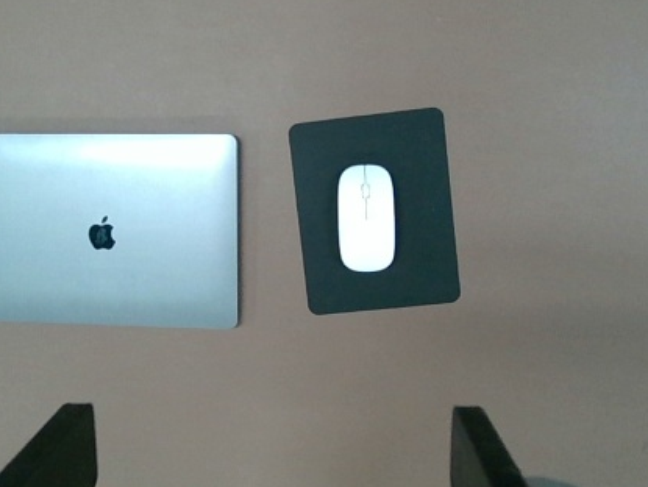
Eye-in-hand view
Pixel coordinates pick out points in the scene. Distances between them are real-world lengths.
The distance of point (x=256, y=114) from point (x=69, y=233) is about 24.5cm.
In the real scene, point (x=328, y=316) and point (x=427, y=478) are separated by 21.3cm, point to point.
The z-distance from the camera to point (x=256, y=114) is 64.5cm.
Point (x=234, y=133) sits 64.8cm from the camera.
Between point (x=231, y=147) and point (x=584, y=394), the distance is 46.4cm.
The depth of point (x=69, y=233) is 66.2cm.
